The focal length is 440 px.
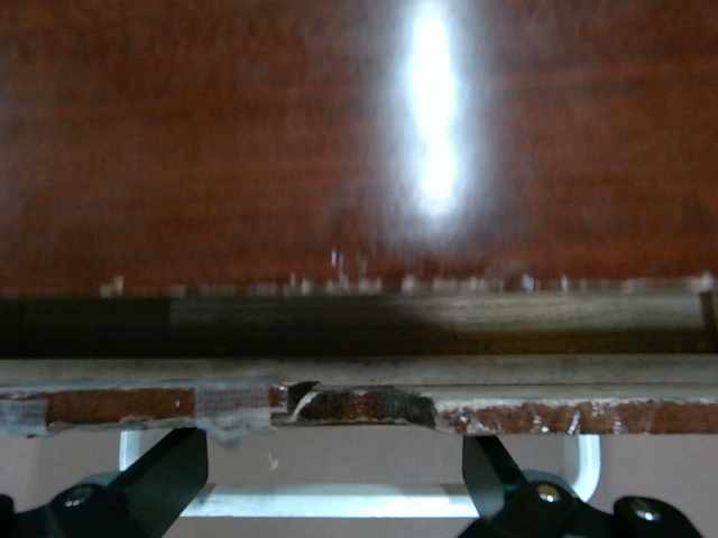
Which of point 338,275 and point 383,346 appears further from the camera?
point 383,346

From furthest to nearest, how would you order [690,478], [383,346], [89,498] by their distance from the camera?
[690,478], [383,346], [89,498]

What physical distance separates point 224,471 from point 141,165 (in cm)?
24.8

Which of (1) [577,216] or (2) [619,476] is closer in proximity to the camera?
(1) [577,216]

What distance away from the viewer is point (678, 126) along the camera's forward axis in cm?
10.8

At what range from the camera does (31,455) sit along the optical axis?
29.9cm

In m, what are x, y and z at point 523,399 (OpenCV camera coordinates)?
(0.038, 0.030, 0.102)

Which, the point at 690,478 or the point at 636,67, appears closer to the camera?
the point at 636,67

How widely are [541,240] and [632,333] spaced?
0.087m

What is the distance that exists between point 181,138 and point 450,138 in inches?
2.71

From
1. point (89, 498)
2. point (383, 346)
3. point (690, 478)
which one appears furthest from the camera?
point (690, 478)

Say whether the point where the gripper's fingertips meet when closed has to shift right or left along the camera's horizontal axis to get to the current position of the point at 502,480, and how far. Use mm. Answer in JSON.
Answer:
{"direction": "right", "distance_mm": 47}

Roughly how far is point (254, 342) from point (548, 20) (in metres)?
0.138

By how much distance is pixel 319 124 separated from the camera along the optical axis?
0.111 metres

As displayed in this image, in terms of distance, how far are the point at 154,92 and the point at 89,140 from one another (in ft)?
0.069

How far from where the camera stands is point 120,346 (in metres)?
0.162

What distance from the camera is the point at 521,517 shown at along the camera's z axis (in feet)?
0.306

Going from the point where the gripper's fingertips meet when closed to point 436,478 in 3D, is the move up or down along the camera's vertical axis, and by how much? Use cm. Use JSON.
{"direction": "down", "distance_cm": 7.5}

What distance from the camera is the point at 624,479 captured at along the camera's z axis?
0.288m

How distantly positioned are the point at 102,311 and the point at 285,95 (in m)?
0.111

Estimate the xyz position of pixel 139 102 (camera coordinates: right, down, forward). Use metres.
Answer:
(-0.059, -0.045, 0.113)

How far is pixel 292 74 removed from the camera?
114 millimetres

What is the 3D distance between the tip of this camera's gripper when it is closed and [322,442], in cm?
14.3

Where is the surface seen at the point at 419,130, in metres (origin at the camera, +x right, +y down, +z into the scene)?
(0.014, -0.036, 0.110)

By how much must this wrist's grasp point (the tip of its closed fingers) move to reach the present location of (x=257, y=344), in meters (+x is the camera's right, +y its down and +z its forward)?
(-0.029, -0.036, -0.001)

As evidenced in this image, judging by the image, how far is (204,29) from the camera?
0.117m

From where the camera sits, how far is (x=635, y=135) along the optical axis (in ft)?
0.355
